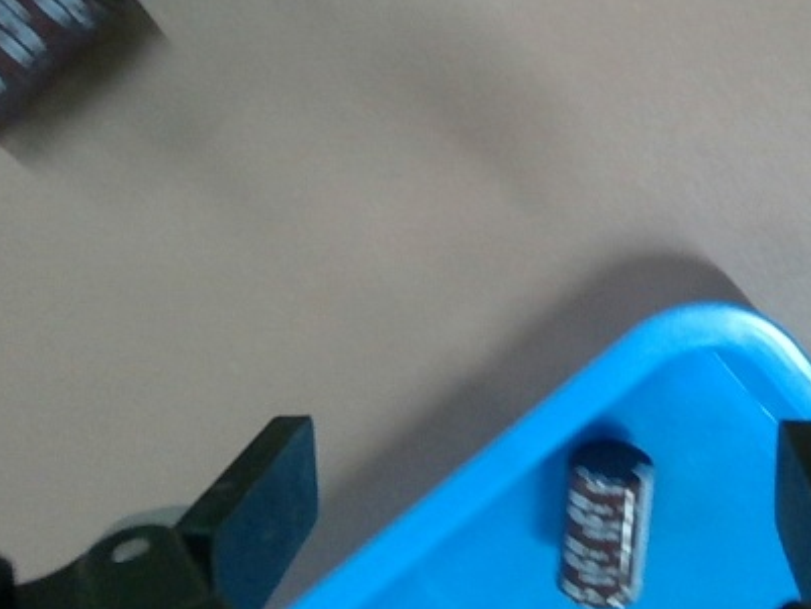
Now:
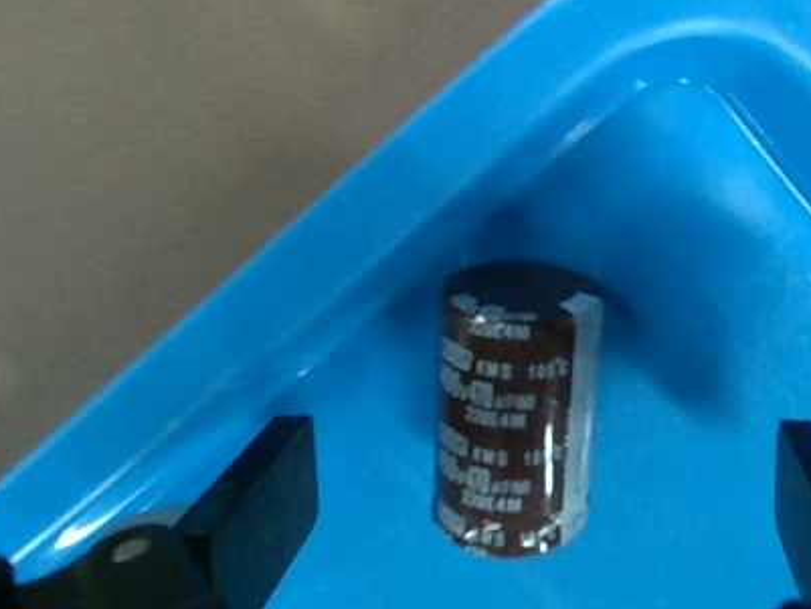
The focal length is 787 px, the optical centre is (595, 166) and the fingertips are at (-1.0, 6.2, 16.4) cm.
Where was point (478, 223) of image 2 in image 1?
[587, 426]
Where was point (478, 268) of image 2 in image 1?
[587, 448]
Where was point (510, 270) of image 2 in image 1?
[601, 448]
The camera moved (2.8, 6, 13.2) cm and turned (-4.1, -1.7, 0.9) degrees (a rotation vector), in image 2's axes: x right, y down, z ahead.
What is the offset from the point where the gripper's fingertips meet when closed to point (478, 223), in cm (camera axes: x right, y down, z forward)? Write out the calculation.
In image 1: (587, 426)
Lens distortion: small
Corrected for the turn = (587, 426) rotated by (4.1, 1.7, -0.9) degrees = (614, 365)
Disparity in y = 365 - 223 = 142 px
Pixels from centre = 365 - 166 = 199 px
Depth = (focal length × move down - pixels from centre × move ahead) / disparity = (787 × 6 - 199 × 13.2) / 142 = (4722 - 2626.8) / 142 = 2095.2 / 142 = 14.8 cm
Right of the camera = (x - centre x) × depth / focal length = (478 - 595) × 14.8 / 787 = -2.2 cm
Down from the camera = (y - centre y) × depth / focal length = (223 - 166) × 14.8 / 787 = 1.1 cm
From the fingertips = (right, down, depth) - fingertips = (-2.2, 1.1, 14.8) - (-1.0, 6.2, 16.4) = (-1.2, -5.1, -1.6) cm
Between the fingers? no
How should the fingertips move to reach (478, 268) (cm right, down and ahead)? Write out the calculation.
In image 1: (587, 448)
Lens distortion: small
Corrected for the turn = (587, 448) rotated by (4.1, 1.7, -0.9) degrees = (614, 386)
Disparity in x = 614 - 478 = 136 px
Pixels from centre = 614 - 595 = 19 px
Depth = (focal length × move right - pixels from centre × move ahead) / disparity = (787 × 2.8 - 19 × 13.2) / 136 = (2203.6 - 250.8) / 136 = 1952.8 / 136 = 14.4 cm
Right of the camera = (x - centre x) × depth / focal length = (478 - 595) × 14.4 / 787 = -2.1 cm
Down from the camera = (y - centre y) × depth / focal length = (268 - 166) × 14.4 / 787 = 1.9 cm
From the fingertips = (right, down, depth) - fingertips = (-2.1, 1.9, 14.4) - (-1.0, 6.2, 16.4) = (-1.1, -4.3, -2.0) cm
Between the fingers? no
